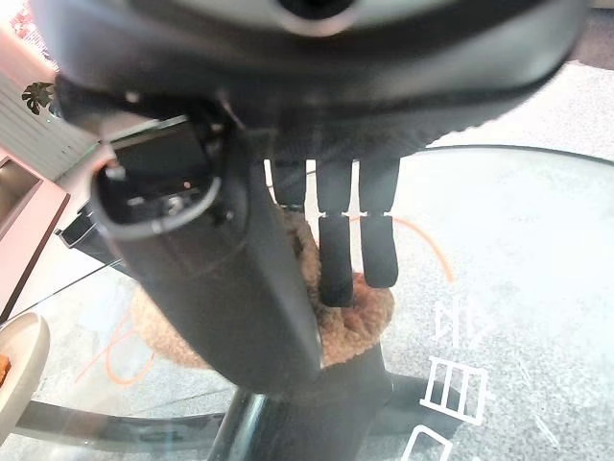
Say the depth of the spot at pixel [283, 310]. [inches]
~2.6 inches
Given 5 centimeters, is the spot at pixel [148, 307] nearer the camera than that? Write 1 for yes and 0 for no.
0
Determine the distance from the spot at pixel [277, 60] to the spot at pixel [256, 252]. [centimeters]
~3.2 centimeters
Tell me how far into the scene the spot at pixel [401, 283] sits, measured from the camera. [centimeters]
~16.1 centimeters
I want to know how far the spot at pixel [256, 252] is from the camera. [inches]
~2.2 inches
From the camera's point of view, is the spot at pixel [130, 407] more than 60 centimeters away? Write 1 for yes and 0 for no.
0
